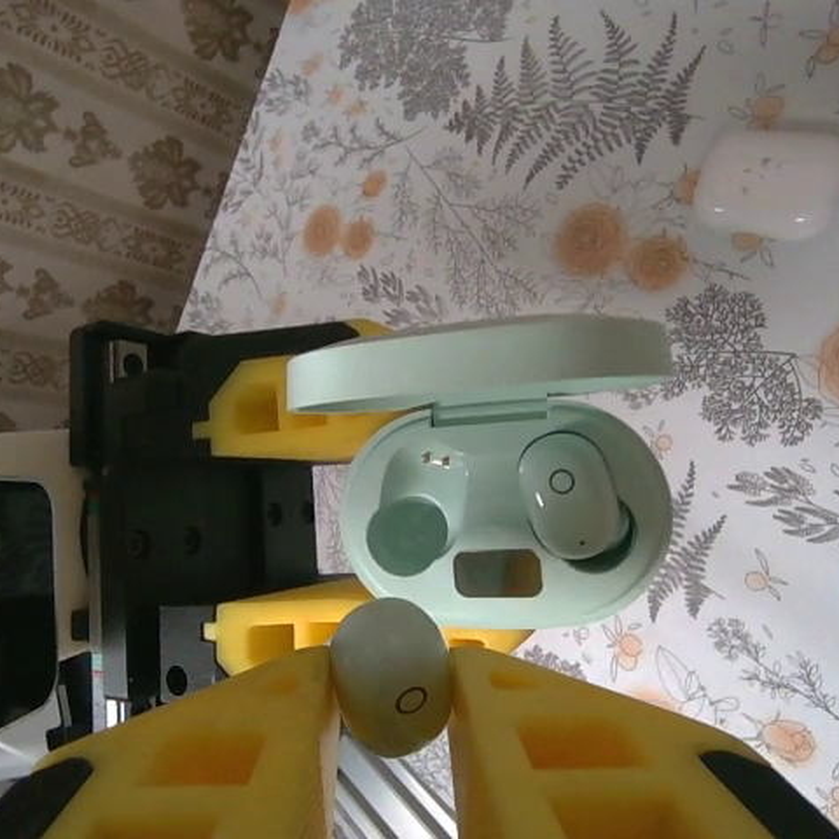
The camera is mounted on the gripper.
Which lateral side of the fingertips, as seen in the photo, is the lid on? Right.
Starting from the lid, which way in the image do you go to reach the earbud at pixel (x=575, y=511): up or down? Down.
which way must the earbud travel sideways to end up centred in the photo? Left.
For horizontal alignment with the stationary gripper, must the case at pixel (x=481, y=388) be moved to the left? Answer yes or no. Yes.
